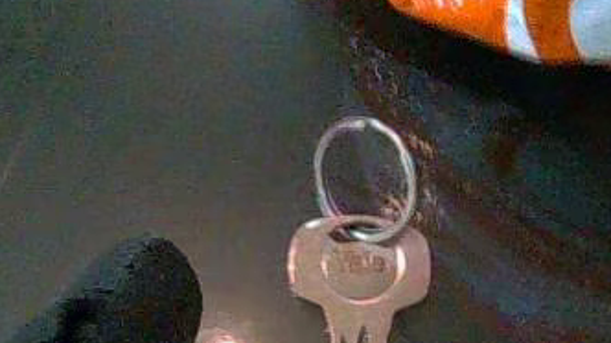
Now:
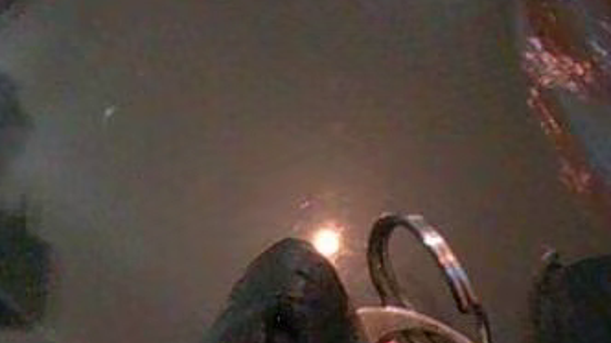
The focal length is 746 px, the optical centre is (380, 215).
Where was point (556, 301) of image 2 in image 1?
on the gripper
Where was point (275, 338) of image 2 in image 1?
on the gripper
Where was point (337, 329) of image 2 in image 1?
on the gripper
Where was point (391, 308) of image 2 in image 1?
on the gripper
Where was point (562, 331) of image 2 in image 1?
on the gripper
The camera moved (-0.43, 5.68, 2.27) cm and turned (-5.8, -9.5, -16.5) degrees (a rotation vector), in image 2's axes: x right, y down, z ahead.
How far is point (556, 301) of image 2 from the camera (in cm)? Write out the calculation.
In image 1: it moves with the camera, so can't triangulate
Estimated depth ~ 8.7 cm
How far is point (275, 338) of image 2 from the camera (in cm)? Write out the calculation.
In image 1: it moves with the camera, so can't triangulate
Estimated depth ~ 7.2 cm
